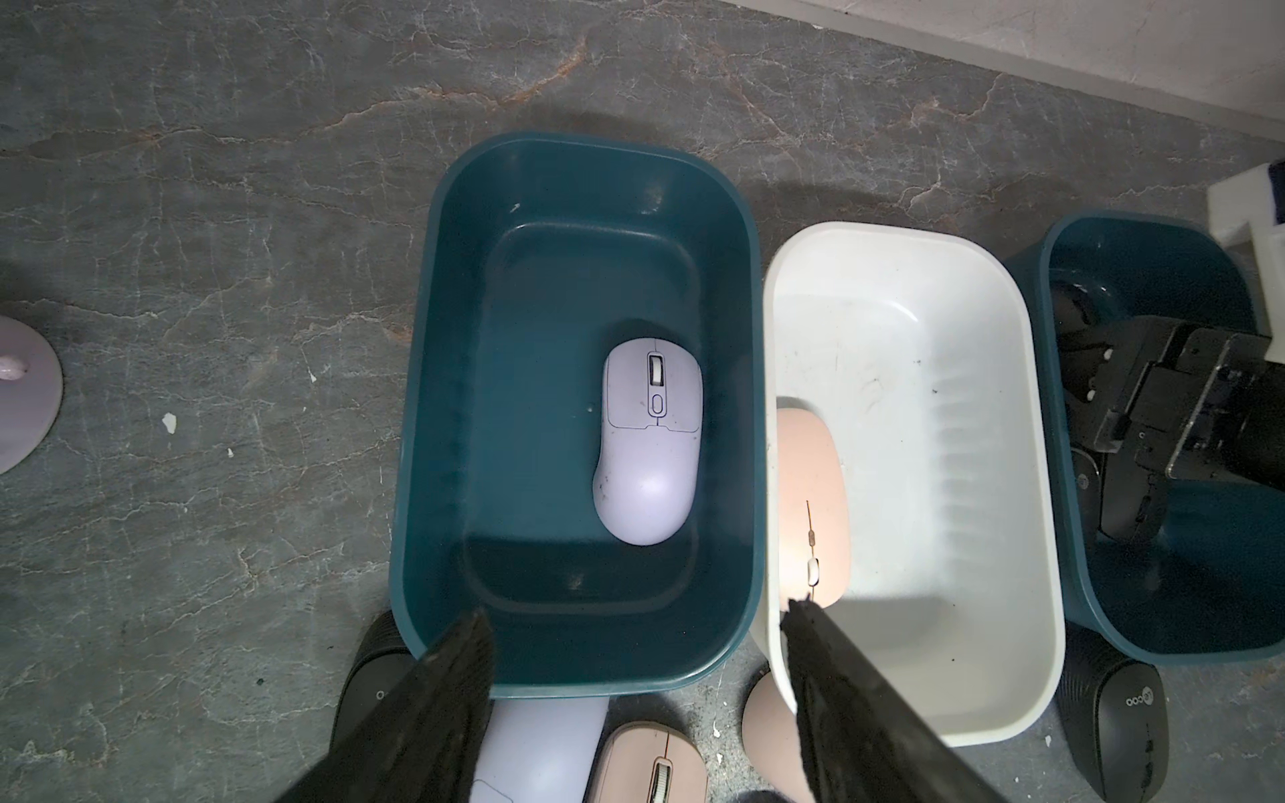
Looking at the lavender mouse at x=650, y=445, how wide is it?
5.4 cm.

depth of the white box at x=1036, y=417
24.5 cm.

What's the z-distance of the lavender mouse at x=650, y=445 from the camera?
23.8 cm.

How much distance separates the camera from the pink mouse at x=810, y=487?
26.0 cm.

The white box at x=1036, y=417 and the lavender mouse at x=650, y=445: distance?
21.1 cm.

